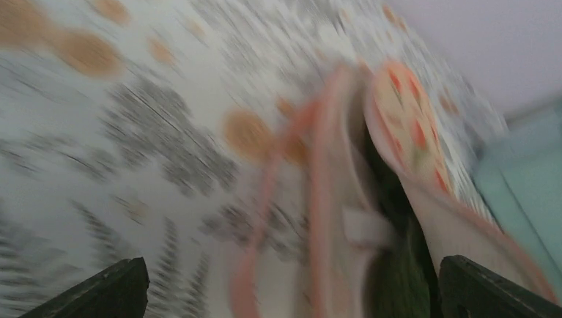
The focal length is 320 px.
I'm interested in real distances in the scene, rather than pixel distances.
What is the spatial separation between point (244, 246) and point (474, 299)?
13.4 cm

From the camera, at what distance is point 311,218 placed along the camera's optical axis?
0.231 meters

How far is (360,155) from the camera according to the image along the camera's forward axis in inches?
9.63

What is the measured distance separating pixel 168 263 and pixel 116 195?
0.138 ft

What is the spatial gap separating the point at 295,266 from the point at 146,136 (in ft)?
0.398

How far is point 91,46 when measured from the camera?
17.7 centimetres

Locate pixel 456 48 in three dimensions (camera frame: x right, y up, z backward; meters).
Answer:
(0.360, 0.226, -0.640)

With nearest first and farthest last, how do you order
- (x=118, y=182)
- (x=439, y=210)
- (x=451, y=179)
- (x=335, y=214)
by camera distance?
(x=118, y=182) → (x=439, y=210) → (x=335, y=214) → (x=451, y=179)

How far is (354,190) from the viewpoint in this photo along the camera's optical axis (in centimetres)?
23.2

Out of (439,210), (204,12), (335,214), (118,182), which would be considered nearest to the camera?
(118,182)

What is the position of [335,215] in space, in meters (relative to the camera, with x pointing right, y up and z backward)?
(0.038, -0.039, -0.219)

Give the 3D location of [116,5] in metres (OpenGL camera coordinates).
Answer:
(-0.103, 0.096, -0.197)

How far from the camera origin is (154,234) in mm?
160

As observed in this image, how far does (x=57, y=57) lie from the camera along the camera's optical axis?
16.3 centimetres

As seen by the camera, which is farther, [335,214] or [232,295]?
[335,214]

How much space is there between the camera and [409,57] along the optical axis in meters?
0.514

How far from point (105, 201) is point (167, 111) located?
6.5 centimetres

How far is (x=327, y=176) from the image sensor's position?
227mm

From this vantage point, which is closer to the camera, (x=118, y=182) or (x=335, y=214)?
(x=118, y=182)

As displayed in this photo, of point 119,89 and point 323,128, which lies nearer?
point 119,89

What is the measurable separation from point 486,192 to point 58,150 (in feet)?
1.703

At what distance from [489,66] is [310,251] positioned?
686 mm

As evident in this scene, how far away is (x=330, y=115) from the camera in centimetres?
23.9
